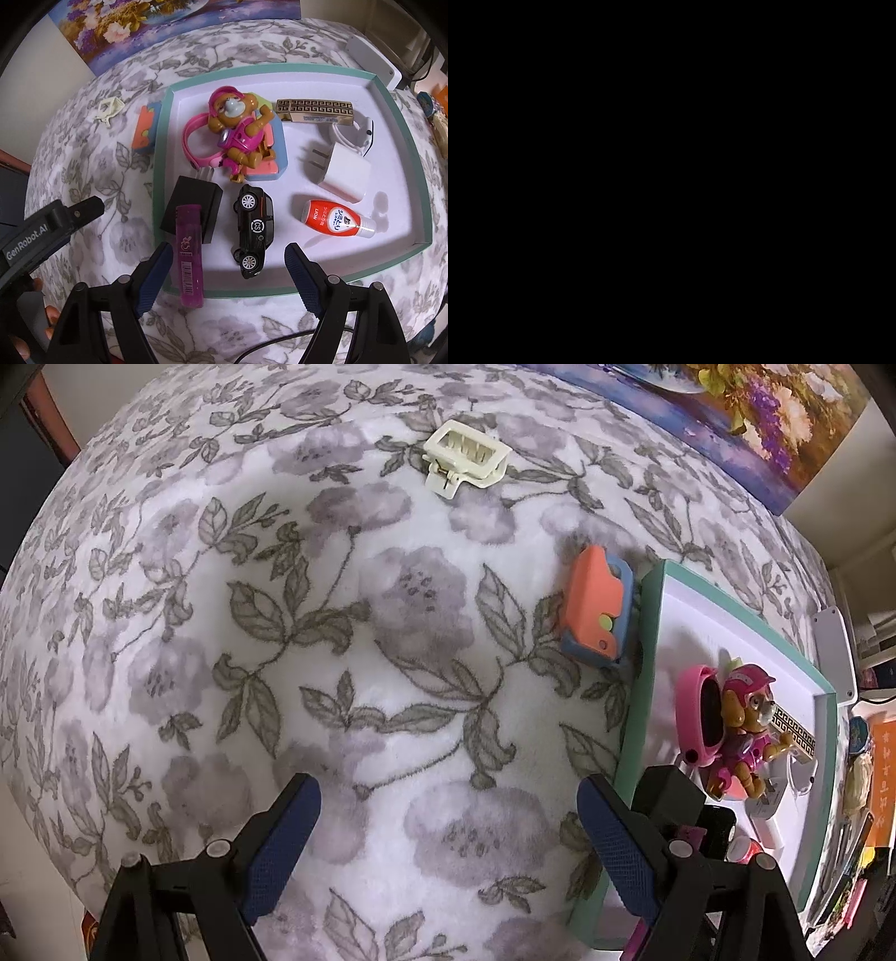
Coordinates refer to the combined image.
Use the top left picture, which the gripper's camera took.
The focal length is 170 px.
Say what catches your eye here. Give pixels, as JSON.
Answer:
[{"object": "white flat box", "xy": [372, 60]}]

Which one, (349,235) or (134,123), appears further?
(134,123)

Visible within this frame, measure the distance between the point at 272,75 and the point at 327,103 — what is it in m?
0.081

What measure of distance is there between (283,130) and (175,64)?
234mm

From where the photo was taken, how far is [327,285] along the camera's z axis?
0.214ft

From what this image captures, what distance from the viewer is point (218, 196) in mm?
147

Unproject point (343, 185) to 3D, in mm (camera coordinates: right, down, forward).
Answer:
(95, -10, 118)

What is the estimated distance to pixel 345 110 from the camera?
0.115m

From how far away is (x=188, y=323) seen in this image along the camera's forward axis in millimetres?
146

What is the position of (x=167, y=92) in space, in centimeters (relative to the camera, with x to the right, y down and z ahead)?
(-7.3, -12.7, 17.1)

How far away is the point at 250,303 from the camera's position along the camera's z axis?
0.459 feet

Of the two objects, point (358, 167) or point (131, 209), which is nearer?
point (358, 167)

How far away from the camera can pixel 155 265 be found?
0.082 meters

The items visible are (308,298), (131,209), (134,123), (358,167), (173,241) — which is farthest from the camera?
(134,123)

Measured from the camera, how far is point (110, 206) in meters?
0.194

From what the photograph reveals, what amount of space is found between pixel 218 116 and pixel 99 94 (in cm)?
38.7

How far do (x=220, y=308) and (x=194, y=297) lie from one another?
0.164 ft

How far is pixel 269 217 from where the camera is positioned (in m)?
0.126
